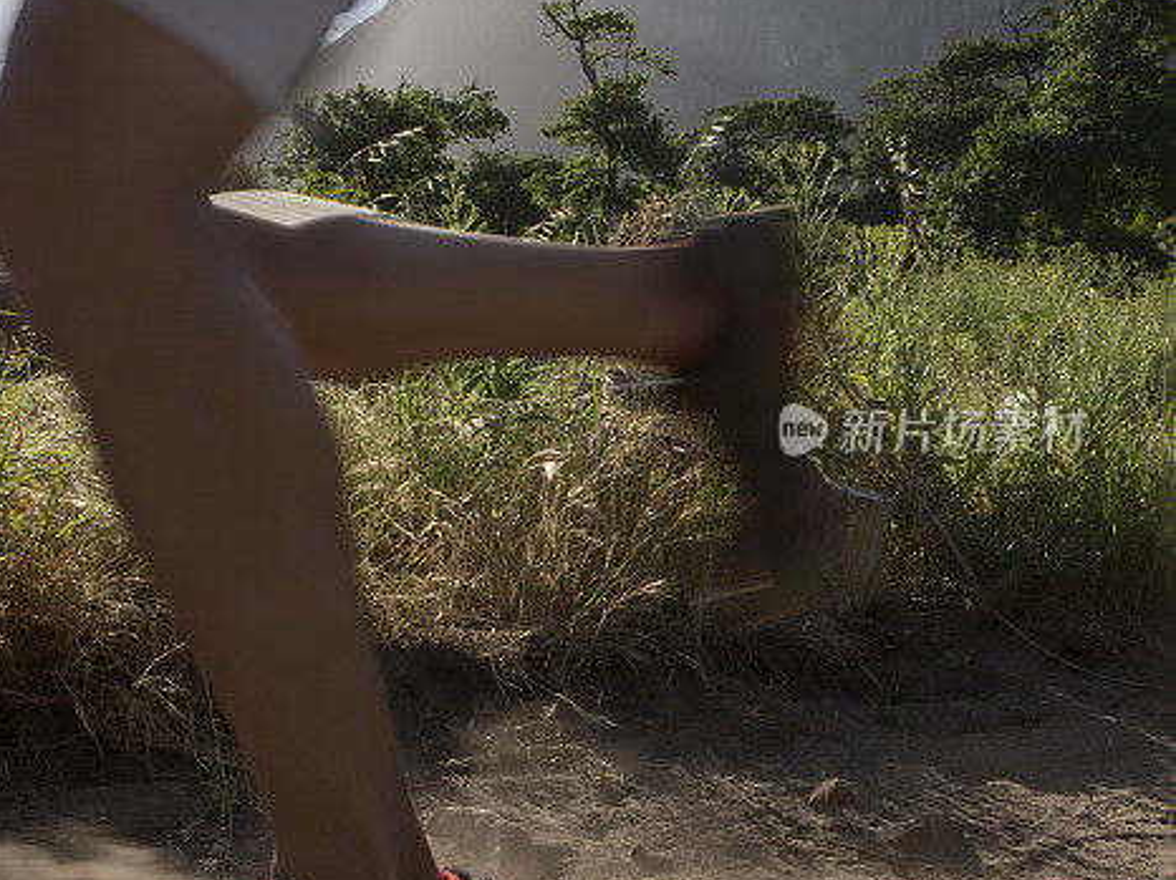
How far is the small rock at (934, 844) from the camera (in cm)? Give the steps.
Edges: (888, 843), (974, 843)
Actual size ≈ 12.0 cm
Size in pixels = 974 − 888 = 86 px
Focal length ≈ 1140 px
Distance from the camera = focal length × actual size / size in pixels = 1140 × 12.0 / 86 = 159.1 cm
